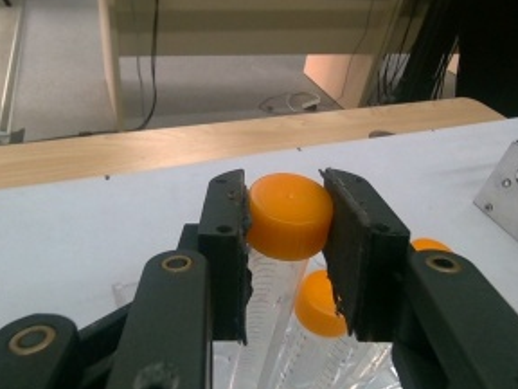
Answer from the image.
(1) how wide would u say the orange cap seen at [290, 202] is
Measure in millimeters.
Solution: Around 20 millimetres
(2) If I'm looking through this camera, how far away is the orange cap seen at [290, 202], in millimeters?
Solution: Around 104 millimetres
